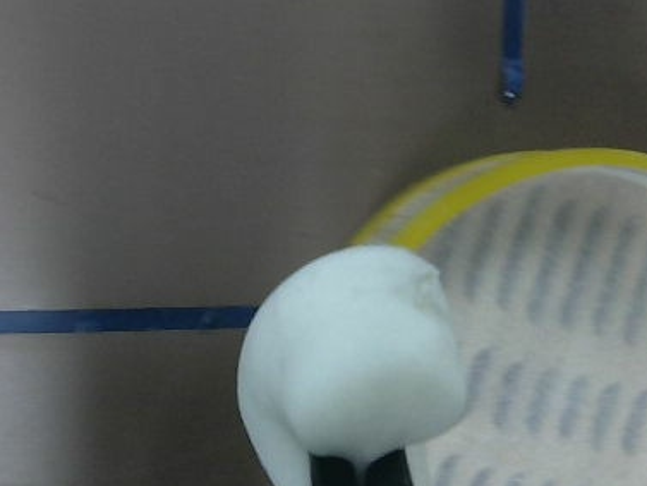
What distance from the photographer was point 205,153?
14.03 inches

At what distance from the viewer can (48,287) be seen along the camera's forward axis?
349 mm

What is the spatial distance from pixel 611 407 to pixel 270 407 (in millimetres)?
200

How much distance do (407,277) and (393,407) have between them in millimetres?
30

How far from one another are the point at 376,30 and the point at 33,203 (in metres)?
0.174

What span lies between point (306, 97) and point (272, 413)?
0.214m

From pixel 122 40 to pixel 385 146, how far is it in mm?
128

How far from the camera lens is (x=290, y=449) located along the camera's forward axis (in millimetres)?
168

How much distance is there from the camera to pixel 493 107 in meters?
0.376

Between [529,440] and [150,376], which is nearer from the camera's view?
[529,440]

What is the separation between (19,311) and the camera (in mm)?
348

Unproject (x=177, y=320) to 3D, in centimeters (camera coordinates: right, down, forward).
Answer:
(-6.6, 3.5, 36.0)

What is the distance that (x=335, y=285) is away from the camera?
0.573 feet

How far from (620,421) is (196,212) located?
0.651 ft

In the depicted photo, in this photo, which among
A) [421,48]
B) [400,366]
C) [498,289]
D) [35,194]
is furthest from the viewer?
[421,48]

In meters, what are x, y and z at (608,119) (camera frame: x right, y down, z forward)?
(0.137, -0.060, 0.386)

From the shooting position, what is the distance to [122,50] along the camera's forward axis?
34.7 cm

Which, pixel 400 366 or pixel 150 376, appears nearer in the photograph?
pixel 400 366

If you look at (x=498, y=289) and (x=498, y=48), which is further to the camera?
(x=498, y=48)

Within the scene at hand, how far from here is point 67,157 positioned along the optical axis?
13.65 inches

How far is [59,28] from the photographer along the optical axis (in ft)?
1.123

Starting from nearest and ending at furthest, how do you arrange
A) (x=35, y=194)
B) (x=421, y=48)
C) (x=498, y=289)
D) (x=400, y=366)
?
(x=400, y=366) < (x=498, y=289) < (x=35, y=194) < (x=421, y=48)

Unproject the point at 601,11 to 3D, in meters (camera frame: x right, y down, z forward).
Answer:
(0.133, -0.111, 0.382)
